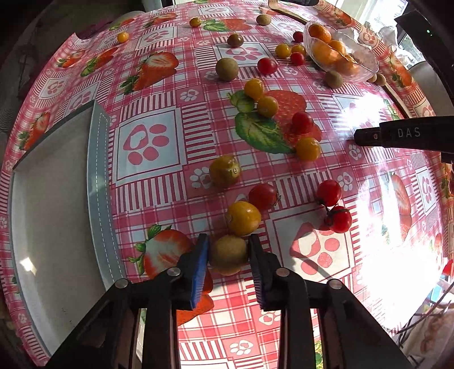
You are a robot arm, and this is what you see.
### I'm curious how wide the yellow tomato located at (243,215) is. In inches, please. Roughly is fine.
1

### Please tell me the depth of the brown fruit located at (227,68) as seen from the camera. In inches, please. Roughly is fine.
6

### Distance of the yellow tomato located at (243,215) from the lens, in inches? Roughly is fine.
5

